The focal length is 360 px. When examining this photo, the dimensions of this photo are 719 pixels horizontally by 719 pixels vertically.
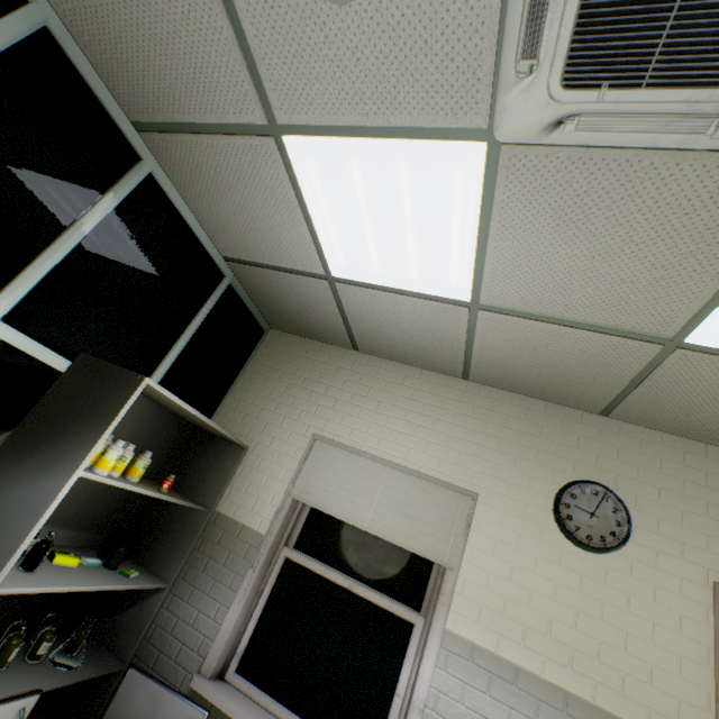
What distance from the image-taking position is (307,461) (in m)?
2.87

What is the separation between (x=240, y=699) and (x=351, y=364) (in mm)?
2434

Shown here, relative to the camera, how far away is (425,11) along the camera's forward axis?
112 centimetres

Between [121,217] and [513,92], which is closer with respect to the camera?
[513,92]

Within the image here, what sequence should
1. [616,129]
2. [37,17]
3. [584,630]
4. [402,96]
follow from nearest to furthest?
[616,129] < [402,96] < [37,17] < [584,630]

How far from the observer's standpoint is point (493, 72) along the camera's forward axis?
3.89ft

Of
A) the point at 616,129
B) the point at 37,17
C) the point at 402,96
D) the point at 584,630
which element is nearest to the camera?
the point at 616,129

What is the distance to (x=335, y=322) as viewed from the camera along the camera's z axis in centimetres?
306

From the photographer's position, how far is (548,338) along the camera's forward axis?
217 centimetres

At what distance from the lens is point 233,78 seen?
156 centimetres

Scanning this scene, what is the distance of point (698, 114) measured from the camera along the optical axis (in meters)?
1.02

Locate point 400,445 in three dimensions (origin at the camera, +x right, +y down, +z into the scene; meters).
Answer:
(0.33, 0.68, 2.85)

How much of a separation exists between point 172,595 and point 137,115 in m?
3.11

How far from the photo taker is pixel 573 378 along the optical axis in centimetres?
240

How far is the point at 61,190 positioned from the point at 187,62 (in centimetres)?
93

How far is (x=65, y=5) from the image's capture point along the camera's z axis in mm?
1577

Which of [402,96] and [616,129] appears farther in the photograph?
[402,96]

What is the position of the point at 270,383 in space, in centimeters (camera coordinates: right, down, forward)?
(-84, 23, 339)

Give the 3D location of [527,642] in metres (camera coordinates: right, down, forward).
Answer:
(0.99, 1.66, 2.11)

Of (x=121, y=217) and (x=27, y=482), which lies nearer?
(x=27, y=482)

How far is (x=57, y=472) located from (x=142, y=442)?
0.91 m

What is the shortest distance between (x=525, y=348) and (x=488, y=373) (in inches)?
18.8

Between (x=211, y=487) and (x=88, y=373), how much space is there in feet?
4.09
